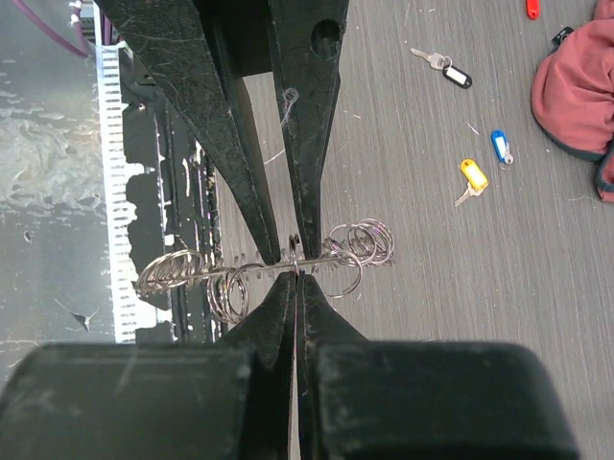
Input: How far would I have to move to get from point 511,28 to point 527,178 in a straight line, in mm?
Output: approx. 233 millimeters
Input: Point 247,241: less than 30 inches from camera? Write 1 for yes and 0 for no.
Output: 1
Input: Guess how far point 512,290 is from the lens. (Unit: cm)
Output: approx. 53.6 centimeters
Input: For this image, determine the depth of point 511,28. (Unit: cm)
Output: approx. 56.7 centimeters
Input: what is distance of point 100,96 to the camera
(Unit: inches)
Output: approx. 18.9 inches
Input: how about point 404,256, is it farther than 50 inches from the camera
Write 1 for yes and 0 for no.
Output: 0
